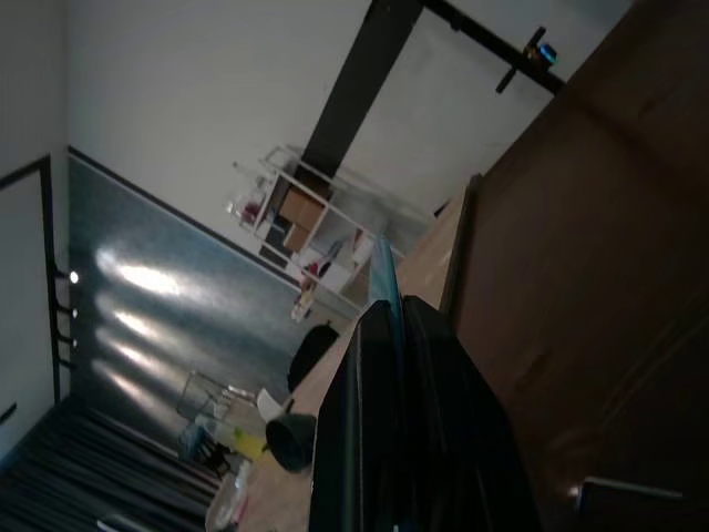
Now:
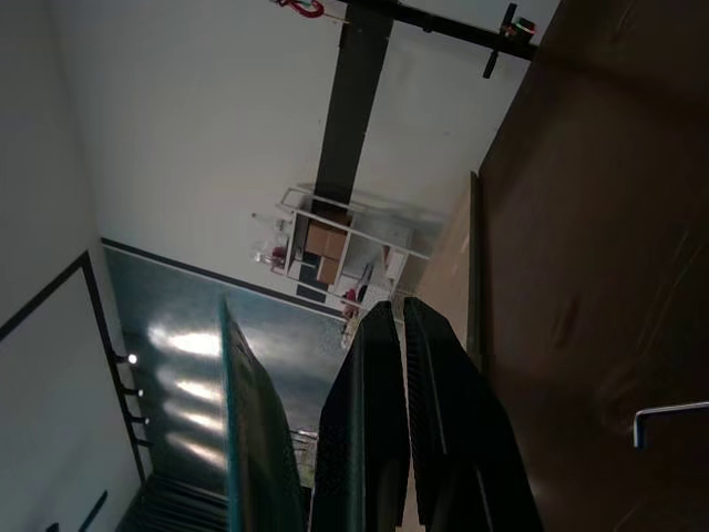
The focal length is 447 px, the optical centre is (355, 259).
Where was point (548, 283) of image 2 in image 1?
[524, 326]
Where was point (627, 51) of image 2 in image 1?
[655, 126]
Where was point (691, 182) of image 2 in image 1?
[694, 281]
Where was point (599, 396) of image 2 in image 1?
[554, 453]
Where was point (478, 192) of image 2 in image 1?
[469, 208]
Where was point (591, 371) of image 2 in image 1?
[550, 427]
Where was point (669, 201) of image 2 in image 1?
[667, 291]
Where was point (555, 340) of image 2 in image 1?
[520, 384]
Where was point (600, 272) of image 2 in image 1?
[582, 335]
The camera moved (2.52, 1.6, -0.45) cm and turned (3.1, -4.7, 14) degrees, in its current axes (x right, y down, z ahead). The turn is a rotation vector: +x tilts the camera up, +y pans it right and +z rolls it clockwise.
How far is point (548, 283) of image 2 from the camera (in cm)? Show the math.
In image 1: (524, 326)
Lens distortion: small
Without the rotation = (524, 326) rotated by (-3.1, 4.7, -14) degrees = (583, 304)
Shift in x = 583 - 548 = 35 px
Pixels from centre = 583 - 355 = 228 px
Depth = (focal length × move right - pixels from centre × move ahead) / shift = (447 × 2.52 - 228 × (-0.45)) / 35 = (1126.44 - (-102.6)) / 35 = 1229.04 / 35 = 35.1 cm
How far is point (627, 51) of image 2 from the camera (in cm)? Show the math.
In image 1: (655, 126)
Lens distortion: small
Without the rotation = (655, 126) rotated by (-3.1, 4.7, -14) degrees = (664, 70)
Shift in x = 664 - 627 = 37 px
Pixels from centre = 664 - 355 = 309 px
Depth = (focal length × move right - pixels from centre × move ahead) / shift = (447 × 2.52 - 309 × (-0.45)) / 37 = (1126.44 - (-139.05)) / 37 = 1265.49 / 37 = 34.2 cm
